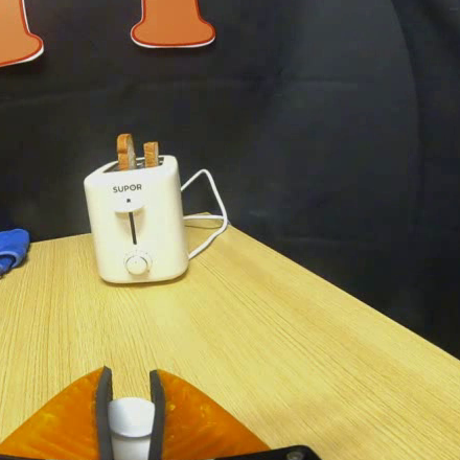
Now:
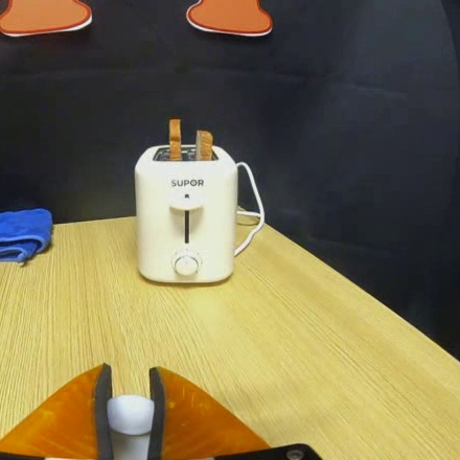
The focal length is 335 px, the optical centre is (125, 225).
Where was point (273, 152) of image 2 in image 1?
[231, 157]
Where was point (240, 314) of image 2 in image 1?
[191, 307]
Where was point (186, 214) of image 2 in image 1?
[130, 217]
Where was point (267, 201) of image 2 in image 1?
[230, 204]
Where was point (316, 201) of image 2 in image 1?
[281, 199]
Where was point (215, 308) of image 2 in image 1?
[168, 304]
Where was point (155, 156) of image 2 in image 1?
[108, 169]
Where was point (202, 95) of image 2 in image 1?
[154, 110]
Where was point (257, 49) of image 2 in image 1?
[203, 59]
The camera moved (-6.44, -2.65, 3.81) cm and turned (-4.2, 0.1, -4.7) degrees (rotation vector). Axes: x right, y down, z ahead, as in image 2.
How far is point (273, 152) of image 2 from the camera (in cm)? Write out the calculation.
In image 1: (231, 157)
Lens distortion: too large to triangulate
Depth ≈ 64.2 cm
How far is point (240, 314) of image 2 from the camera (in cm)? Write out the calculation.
In image 1: (191, 307)
Lens distortion: too large to triangulate
Depth ≈ 36.5 cm
